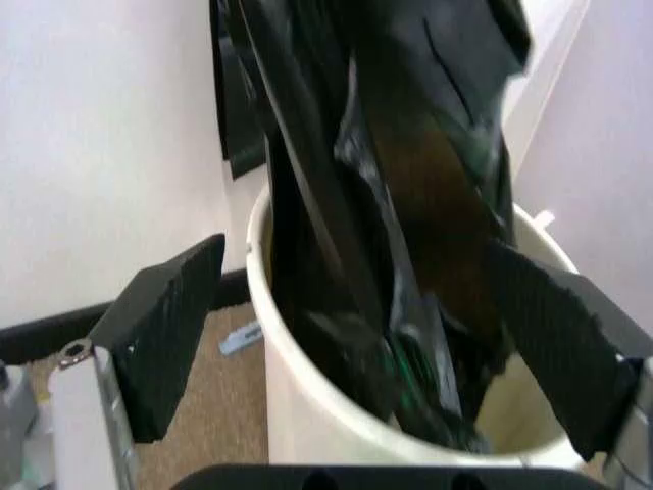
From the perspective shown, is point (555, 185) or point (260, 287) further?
point (555, 185)

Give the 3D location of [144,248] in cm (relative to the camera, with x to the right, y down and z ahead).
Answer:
(-23.6, 0.1, 43.1)

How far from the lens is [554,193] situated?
66.6 centimetres

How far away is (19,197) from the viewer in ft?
1.125

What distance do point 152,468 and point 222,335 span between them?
0.160 m

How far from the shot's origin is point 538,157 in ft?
2.259

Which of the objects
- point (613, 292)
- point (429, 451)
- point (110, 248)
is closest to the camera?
point (429, 451)

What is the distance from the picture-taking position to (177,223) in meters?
0.435

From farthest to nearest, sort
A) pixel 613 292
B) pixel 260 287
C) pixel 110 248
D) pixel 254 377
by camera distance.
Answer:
pixel 613 292
pixel 254 377
pixel 110 248
pixel 260 287

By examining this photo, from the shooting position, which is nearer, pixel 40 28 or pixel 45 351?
pixel 40 28

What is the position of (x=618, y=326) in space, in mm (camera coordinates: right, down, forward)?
(70, 14, 78)

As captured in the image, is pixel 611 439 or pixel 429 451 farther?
pixel 429 451

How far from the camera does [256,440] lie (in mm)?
420

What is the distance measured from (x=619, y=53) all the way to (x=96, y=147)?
781 mm

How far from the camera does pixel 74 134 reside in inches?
13.31

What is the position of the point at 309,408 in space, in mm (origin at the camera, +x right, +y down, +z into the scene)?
(-8, 68, 186)

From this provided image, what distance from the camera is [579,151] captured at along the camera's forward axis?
618 mm

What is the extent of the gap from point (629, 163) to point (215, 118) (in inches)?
26.07

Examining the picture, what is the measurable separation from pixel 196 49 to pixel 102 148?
0.130 m

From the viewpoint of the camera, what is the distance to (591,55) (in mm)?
584

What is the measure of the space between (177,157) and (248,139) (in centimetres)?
9.6

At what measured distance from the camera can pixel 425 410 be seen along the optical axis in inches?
6.27

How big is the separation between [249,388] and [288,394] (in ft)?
0.907
